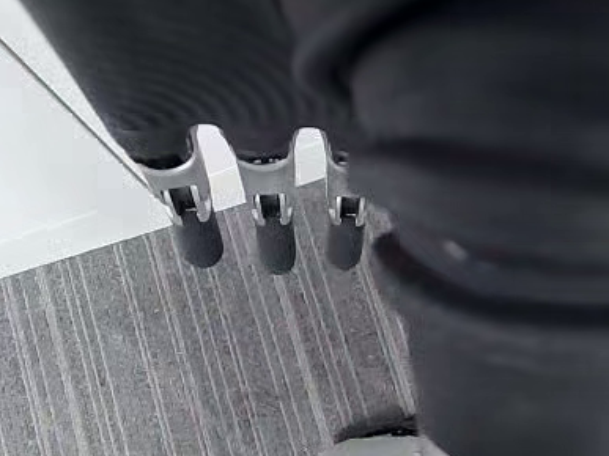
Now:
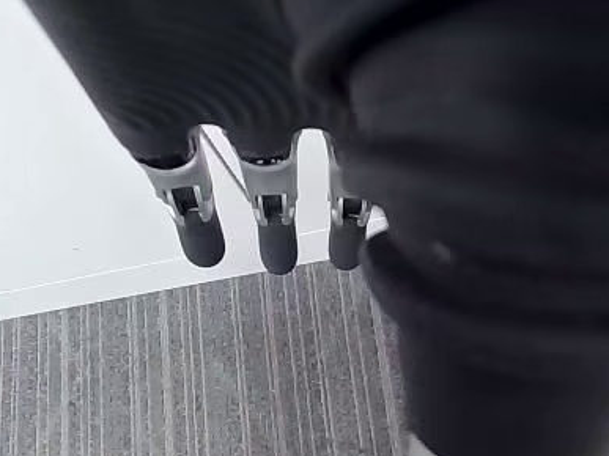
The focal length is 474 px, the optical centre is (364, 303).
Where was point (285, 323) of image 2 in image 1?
[181, 283]
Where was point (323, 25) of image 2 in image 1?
on the gripper
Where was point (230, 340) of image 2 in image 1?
[125, 308]
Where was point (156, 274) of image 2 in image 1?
[27, 249]
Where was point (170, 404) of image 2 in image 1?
[71, 385]
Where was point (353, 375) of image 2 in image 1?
[260, 324]
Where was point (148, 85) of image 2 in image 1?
on the gripper
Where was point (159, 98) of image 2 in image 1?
on the gripper
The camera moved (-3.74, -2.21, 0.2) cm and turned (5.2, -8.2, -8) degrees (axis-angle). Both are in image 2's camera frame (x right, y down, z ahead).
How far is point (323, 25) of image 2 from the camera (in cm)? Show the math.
In image 1: it moves with the camera, so can't triangulate
Estimated depth ≈ 6.2 cm
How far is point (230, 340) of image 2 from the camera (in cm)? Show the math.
In image 1: (125, 308)
Lens distortion: small
Corrected for the turn = (125, 308) rotated by (-5.2, 8.2, 8) degrees = (203, 323)
Parallax in x = 203 - 230 = -27 px
Pixels from centre = 203 - 364 = -161 px
Depth = (focal length × move right - pixels from centre × move ahead) / parallax = (474 × (-3.74) - (-161) × 0.2) / (-27) = (-1772.76 - (-32.2)) / (-27) = -1740.56 / (-27) = 64.5 cm
